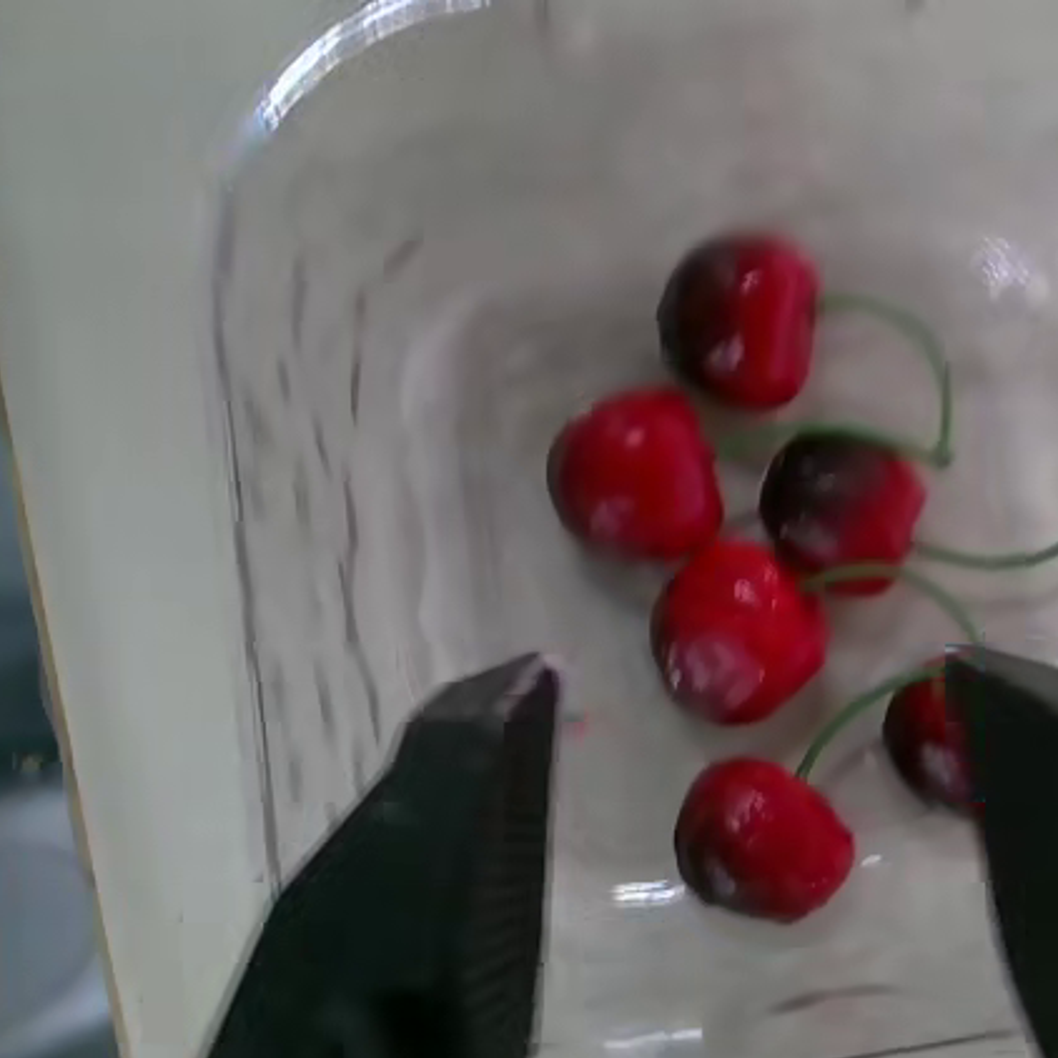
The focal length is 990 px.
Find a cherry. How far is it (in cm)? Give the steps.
Pixel: (760, 841)
Edge pixels: (680, 812), (848, 869)
Size in pixels = √((848 - 680)² + (869 - 812)²) = 177 px
True size ≈ 3.2 cm
Depth = focal length · true size / size in pixels = 990 · 3.2 / 177 = 17.9 cm
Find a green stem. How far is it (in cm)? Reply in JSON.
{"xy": [841, 302], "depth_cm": 19.4}
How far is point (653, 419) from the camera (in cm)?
17.7
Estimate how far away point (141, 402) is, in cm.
19.1
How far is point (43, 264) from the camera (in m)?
0.19
